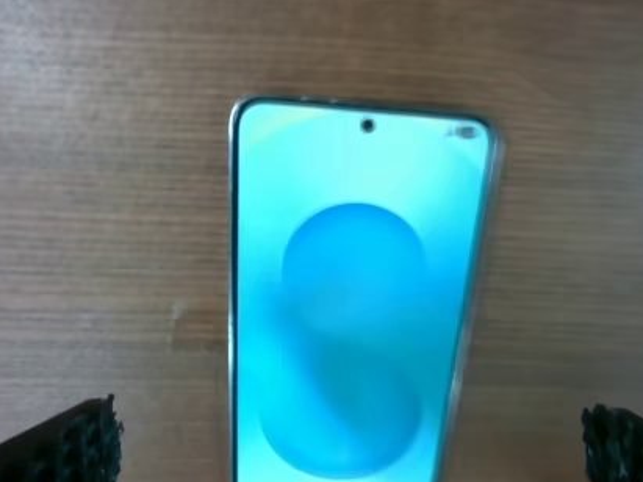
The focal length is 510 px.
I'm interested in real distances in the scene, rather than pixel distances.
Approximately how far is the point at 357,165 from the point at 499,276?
0.06 meters

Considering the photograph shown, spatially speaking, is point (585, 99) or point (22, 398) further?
point (22, 398)

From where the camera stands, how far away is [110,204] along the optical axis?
14.9 centimetres

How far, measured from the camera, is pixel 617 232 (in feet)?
0.49

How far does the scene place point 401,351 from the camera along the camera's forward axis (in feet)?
0.51

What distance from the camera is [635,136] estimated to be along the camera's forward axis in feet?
0.46

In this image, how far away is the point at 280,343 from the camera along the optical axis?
0.15m

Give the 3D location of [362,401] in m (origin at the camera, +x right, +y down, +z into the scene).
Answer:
(0.013, 0.051, 0.159)

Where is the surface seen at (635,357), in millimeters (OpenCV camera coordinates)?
(108, 40, 164)

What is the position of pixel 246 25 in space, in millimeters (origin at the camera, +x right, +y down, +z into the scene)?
(-19, -55, 133)

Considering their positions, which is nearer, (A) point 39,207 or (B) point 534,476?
(A) point 39,207

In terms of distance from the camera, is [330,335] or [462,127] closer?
[462,127]

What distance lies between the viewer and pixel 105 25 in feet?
0.44

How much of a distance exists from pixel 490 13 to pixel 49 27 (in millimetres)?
113

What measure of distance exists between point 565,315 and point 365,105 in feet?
0.31

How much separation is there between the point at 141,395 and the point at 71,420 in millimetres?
88

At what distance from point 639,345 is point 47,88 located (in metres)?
0.20

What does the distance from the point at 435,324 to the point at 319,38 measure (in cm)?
8.7

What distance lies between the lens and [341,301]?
0.489 feet

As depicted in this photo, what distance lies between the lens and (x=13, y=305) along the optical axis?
0.16 m

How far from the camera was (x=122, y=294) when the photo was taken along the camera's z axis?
0.16m
